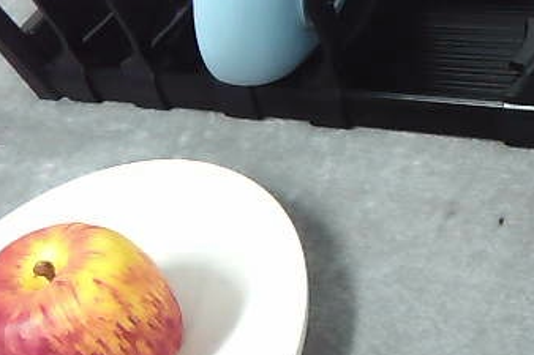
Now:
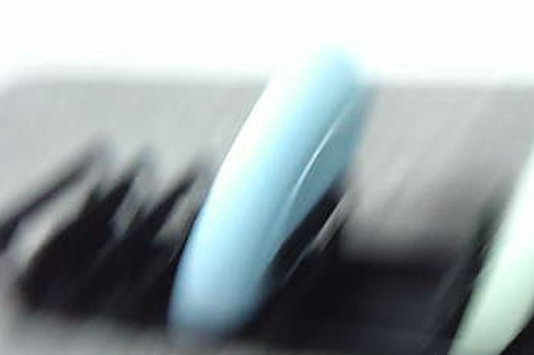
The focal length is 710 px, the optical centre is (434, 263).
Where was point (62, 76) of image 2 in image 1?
out of view
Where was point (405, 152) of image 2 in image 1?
out of view
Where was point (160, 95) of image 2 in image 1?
out of view
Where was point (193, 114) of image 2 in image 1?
out of view
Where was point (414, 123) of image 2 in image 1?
out of view
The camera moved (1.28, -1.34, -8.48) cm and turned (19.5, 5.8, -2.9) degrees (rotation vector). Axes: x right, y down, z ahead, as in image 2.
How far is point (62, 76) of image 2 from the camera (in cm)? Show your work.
In image 1: out of view, so can't triangulate
Estimated depth ≈ 94.7 cm
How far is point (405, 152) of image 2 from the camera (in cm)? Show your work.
In image 1: out of view, so can't triangulate
Estimated depth ≈ 67.7 cm
